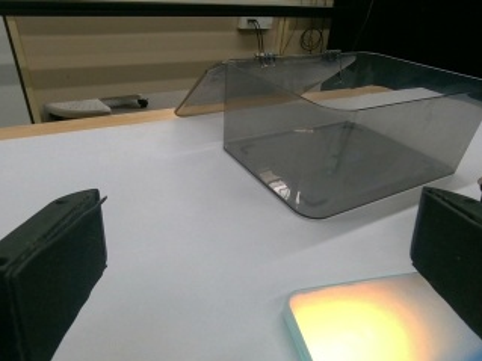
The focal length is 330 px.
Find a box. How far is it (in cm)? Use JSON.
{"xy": [355, 142], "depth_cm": 24.3}
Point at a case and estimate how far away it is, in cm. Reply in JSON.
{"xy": [363, 320], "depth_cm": 18.9}
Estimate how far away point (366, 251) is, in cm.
24.6
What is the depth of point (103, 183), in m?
0.306
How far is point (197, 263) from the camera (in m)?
0.226
